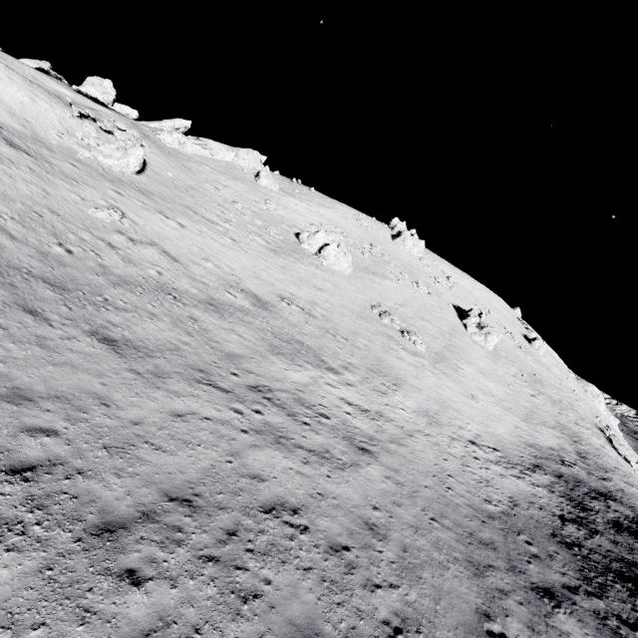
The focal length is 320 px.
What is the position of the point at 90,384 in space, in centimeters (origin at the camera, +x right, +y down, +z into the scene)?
(-686, 196, 957)

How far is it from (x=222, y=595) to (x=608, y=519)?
25191mm

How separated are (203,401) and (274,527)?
16.5ft

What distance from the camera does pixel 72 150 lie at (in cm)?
2403

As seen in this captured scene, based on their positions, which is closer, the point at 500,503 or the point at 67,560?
the point at 67,560

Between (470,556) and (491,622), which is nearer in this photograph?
(491,622)

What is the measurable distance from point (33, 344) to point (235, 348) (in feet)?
25.8

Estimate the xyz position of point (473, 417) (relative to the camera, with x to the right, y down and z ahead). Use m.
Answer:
(12.26, 7.82, 25.39)

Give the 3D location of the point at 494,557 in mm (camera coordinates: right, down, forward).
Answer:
(6770, 9186, 12273)

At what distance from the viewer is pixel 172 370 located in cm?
1224

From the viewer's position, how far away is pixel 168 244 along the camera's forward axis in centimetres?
2130

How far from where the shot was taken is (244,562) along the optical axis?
7387 millimetres

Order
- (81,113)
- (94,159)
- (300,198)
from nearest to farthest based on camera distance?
(94,159), (81,113), (300,198)

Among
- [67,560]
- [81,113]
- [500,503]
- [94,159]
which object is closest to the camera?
[67,560]

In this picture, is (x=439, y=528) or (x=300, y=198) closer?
(x=439, y=528)

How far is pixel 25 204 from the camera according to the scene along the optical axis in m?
15.5

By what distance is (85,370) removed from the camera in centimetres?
993

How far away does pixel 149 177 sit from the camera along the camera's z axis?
29.2 meters

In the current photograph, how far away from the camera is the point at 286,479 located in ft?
34.2

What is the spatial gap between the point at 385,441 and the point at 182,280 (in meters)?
14.2

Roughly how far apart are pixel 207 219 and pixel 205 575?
27.8 m

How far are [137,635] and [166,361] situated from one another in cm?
851

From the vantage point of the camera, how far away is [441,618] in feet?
28.5
